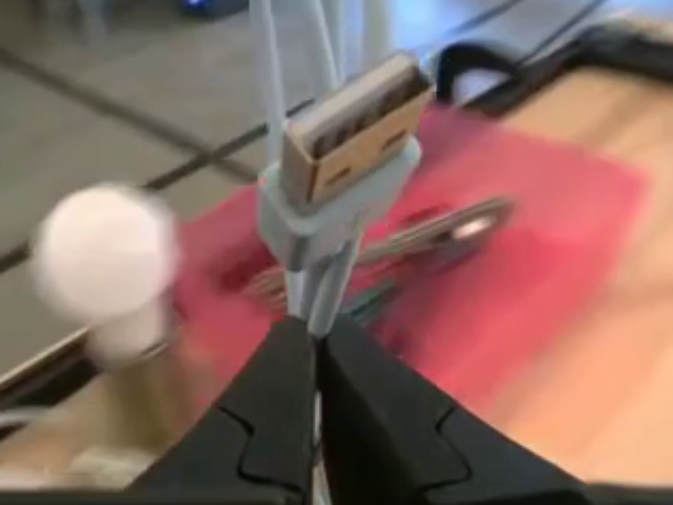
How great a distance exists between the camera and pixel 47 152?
251.9 centimetres

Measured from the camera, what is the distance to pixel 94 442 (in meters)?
0.341

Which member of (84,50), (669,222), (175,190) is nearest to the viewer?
(669,222)

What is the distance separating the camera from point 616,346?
0.410m

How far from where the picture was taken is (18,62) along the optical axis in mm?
3282

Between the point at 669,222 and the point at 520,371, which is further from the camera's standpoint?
the point at 669,222

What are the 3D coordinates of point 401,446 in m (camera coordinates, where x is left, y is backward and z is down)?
(-0.006, -0.068, 0.019)

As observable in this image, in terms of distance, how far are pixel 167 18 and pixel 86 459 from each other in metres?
3.728

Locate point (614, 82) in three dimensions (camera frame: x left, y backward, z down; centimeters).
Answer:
(-26.7, -70.0, -16.6)

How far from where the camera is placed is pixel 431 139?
20.79 inches

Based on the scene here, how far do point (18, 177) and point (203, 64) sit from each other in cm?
108.7

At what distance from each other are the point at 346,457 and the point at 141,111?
2843mm

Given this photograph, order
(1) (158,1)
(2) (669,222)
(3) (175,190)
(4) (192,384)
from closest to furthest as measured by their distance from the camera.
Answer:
1. (4) (192,384)
2. (2) (669,222)
3. (3) (175,190)
4. (1) (158,1)

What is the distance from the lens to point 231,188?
2.234m

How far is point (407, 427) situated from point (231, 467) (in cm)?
2.0

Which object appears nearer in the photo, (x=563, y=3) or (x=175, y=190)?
(x=175, y=190)

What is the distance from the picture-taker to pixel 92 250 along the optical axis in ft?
0.897

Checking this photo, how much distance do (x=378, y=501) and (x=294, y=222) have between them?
0.034 m

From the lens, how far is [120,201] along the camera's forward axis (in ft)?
0.934

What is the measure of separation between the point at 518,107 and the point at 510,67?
40 millimetres

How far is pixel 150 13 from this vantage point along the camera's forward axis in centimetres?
377.7

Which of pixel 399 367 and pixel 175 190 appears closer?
pixel 399 367

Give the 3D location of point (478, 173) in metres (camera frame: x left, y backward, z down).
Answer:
(-0.100, -0.511, -0.057)
